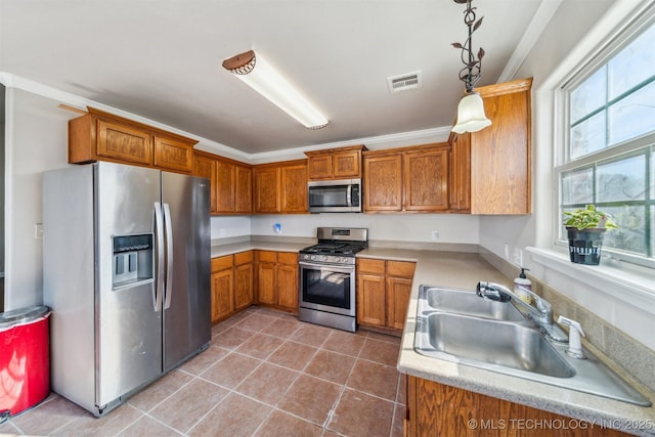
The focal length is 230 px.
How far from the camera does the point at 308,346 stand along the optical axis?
2482 mm

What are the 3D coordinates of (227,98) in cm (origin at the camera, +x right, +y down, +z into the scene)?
(-94, -113, 219)

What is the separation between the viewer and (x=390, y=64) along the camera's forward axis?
68.1 inches

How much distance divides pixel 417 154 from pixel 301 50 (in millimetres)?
1868

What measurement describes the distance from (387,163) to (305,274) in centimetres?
181

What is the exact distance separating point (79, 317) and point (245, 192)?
2.37m

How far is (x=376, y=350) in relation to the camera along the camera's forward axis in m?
2.41

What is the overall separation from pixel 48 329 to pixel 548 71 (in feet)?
12.5

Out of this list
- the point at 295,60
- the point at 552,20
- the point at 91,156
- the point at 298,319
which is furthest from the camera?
the point at 298,319

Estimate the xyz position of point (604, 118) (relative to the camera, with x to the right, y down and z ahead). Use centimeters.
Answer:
(121, -44, 102)

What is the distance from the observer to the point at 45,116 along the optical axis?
1.98m

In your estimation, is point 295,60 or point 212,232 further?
point 212,232

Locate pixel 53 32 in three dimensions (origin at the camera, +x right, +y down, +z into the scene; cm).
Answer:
(-165, -112, 140)

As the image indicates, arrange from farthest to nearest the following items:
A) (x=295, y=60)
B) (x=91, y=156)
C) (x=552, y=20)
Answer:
(x=91, y=156), (x=295, y=60), (x=552, y=20)

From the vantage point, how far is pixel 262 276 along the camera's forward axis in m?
3.46

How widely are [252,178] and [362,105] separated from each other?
7.39ft

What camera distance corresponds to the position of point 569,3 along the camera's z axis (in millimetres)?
1089

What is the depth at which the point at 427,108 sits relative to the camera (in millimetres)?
2438

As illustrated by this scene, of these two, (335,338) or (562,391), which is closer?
(562,391)

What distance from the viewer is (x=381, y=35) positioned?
1.44 m

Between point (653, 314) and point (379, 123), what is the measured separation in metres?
2.60

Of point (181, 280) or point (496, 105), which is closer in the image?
point (496, 105)

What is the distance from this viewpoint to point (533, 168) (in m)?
1.38
